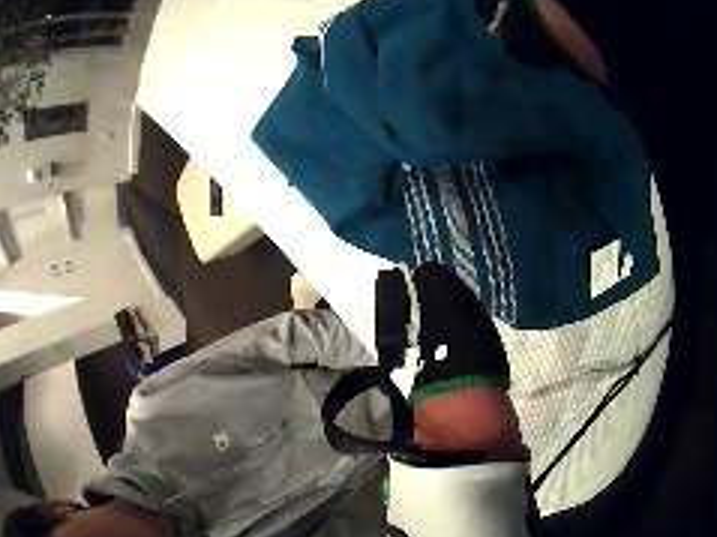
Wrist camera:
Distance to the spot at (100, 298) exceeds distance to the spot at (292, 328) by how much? 1.07 meters
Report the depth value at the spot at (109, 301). 1.56 meters
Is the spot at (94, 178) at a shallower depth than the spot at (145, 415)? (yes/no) no
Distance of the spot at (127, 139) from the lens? 1.51 meters
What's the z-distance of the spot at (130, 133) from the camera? 1.50 meters
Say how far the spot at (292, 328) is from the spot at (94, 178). 3.19 meters
